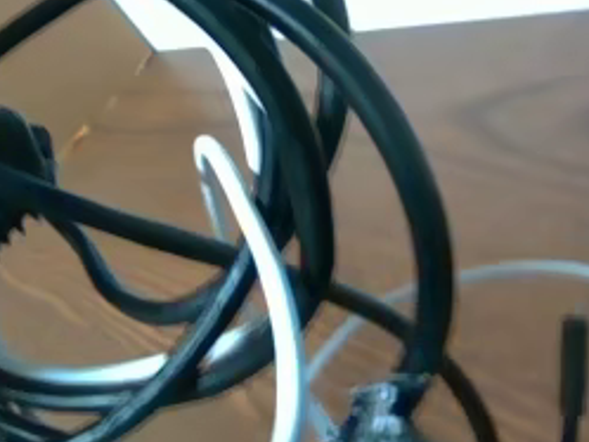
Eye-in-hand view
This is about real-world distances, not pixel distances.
The estimated distance from the spot at [180, 436] to the spot at [95, 10] is 58.8 cm.
The distance between the lens and the spot at [74, 147] is 89.2 cm.
The camera is separated from the spot at [143, 46] by 94.3 cm.
The distance between the lens and the spot at [559, 152] is 48.2 cm.
The spot at [143, 46] and the spot at [162, 180] sit about 29.2 cm from each other.
The camera is separated from the spot at [521, 131] by 51.1 cm.
